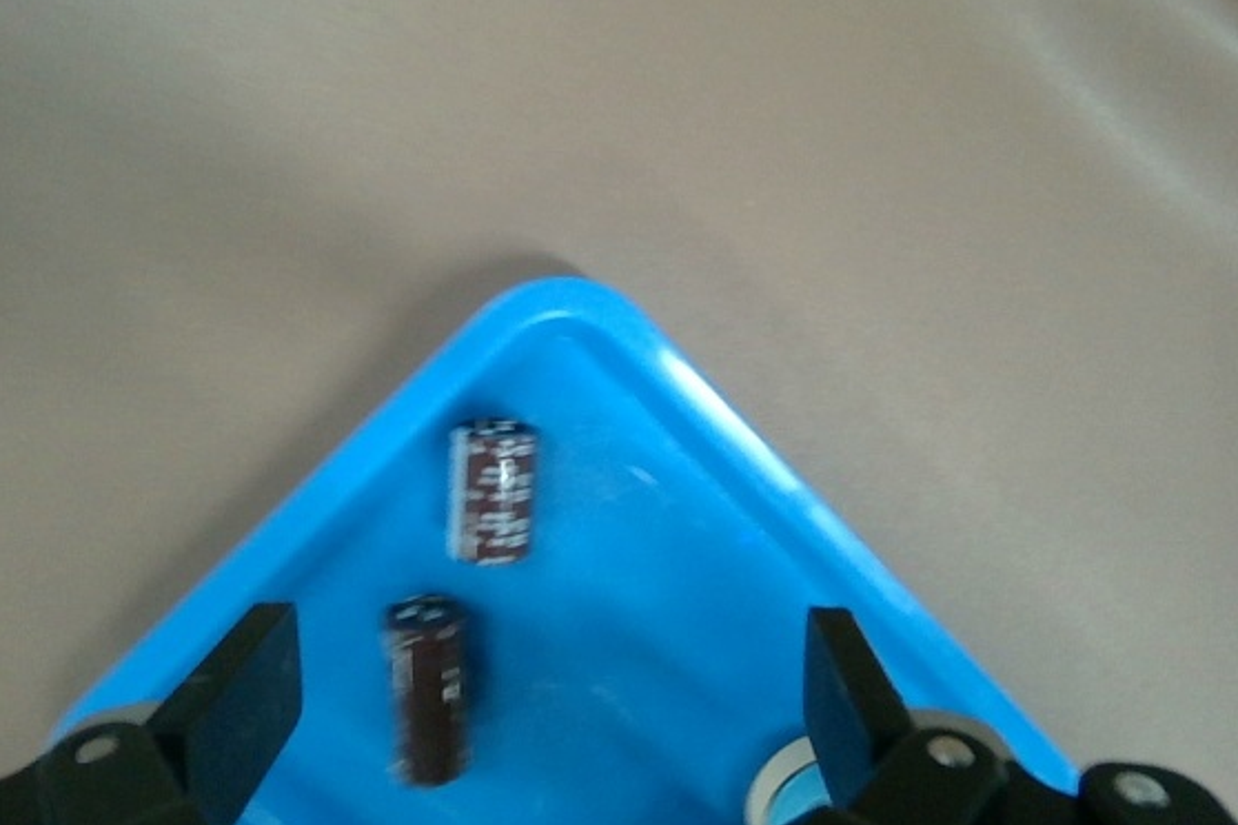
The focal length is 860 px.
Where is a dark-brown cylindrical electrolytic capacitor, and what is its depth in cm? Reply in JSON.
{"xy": [424, 628], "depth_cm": 29.8}
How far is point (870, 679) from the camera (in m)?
0.124
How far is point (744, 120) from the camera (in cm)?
31.8
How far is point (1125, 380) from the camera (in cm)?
35.3
